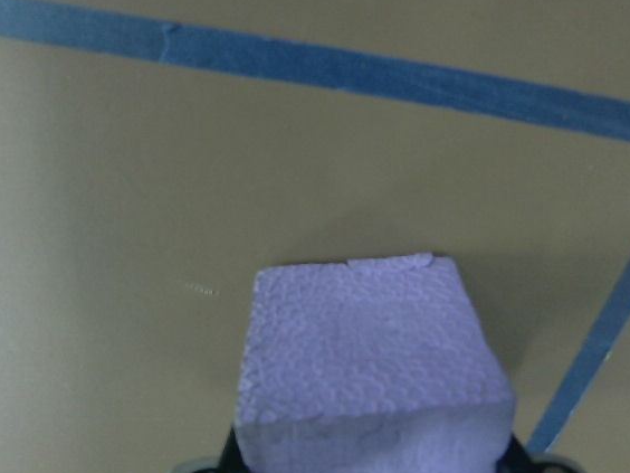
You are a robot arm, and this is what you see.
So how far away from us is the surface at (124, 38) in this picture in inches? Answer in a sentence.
It's roughly 5.1 inches from the lens.
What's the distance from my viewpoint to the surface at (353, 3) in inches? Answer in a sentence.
I'd say 4.8 inches.
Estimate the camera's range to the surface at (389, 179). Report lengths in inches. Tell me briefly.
5.7 inches, roughly.
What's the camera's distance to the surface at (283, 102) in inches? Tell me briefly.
5.3 inches from the camera.
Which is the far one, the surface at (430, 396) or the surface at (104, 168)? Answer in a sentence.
The surface at (104, 168) lies farther out.
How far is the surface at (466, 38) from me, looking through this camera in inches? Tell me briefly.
Approximately 4.9 inches.
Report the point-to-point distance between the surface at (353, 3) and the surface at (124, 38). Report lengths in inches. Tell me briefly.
2.2 inches or so.
